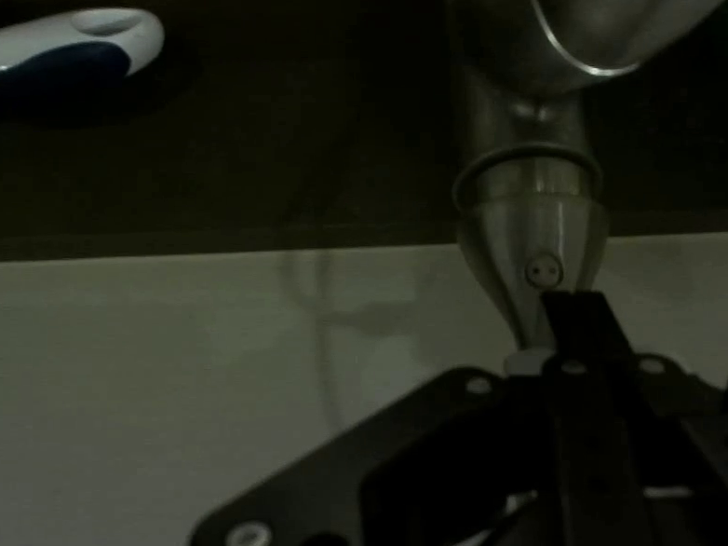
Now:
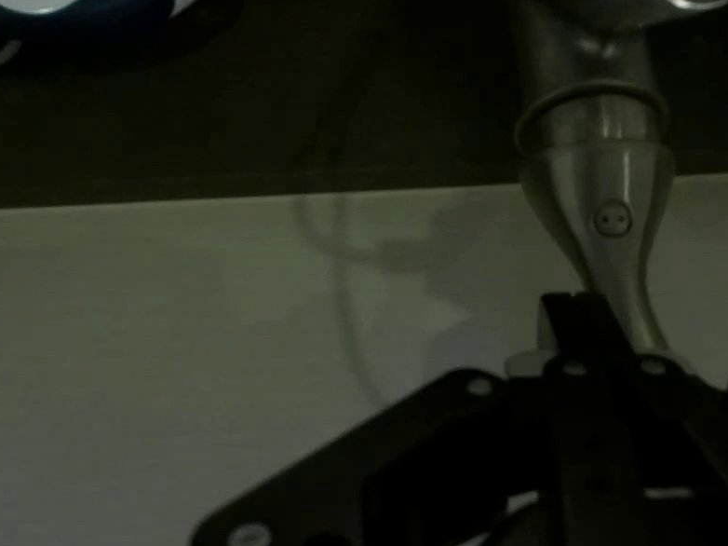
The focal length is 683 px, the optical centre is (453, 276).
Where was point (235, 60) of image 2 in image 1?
[192, 118]
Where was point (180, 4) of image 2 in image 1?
[136, 64]
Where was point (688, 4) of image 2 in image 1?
[597, 70]
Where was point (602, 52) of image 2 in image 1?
[536, 116]
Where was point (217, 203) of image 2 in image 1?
[169, 259]
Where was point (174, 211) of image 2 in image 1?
[125, 267]
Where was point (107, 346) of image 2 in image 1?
[47, 404]
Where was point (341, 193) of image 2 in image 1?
[294, 250]
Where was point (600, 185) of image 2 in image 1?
[534, 244]
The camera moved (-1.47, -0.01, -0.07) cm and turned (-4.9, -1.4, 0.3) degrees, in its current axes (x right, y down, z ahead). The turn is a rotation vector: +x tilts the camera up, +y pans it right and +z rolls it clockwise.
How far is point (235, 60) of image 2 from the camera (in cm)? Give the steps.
Same point in image 1: (192, 118)
Lens distortion: small
With the camera's turn undone = (192, 118) rotated by (4.9, 1.4, -0.3) degrees = (204, 58)
Parallax in x = 204 - 235 = -31 px
Pixels from centre = 204 - 453 = -249 px
Depth = (focal length * move right - pixels from centre * move ahead) / parallax = (683 * (-1.47) - (-249) * (-0.07)) / (-31) = (-1004.01 - 17.43) / (-31) = -1021.44 / (-31) = 32.9 cm
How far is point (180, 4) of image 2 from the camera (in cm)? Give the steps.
Same point in image 1: (136, 64)
Lens distortion: small
With the camera's turn undone = (136, 64) rotated by (4.9, 1.4, -0.3) degrees = (145, 3)
Parallax in x = 145 - 180 = -35 px
Pixels from centre = 145 - 453 = -308 px
Depth = (focal length * move right - pixels from centre * move ahead) / parallax = (683 * (-1.47) - (-308) * (-0.07)) / (-35) = (-1004.01 - 21.56) / (-35) = -1025.57 / (-35) = 29.3 cm
